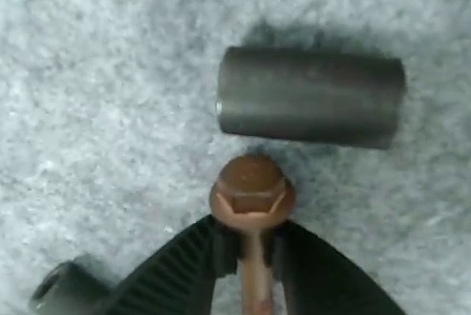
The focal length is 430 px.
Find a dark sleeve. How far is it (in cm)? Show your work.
Pixel: (311, 98)
Opposite edges: (218, 85), (401, 104)
Span in pixels = √((401 - 218)² + (104 - 85)²) = 184 px
Physical span ≈ 3.7 cm
Depth = focal length · physical span / span in pixels = 430 · 3.7 / 184 = 8.6 cm
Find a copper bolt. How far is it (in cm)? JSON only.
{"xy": [252, 189], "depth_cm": 10.1}
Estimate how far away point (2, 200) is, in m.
0.136
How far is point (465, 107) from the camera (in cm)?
9.4
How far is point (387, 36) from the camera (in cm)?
8.8
